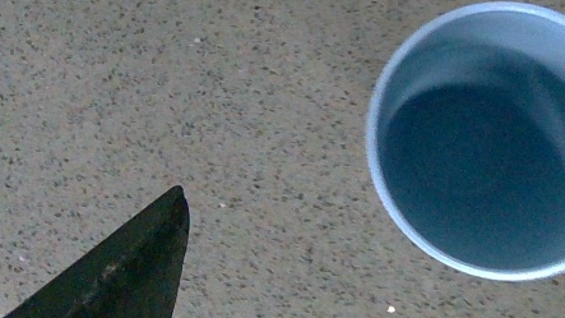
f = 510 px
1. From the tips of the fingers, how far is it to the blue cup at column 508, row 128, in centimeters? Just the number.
15.1
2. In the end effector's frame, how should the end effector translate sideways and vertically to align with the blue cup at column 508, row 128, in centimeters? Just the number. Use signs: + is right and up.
[6.7, -6.1]
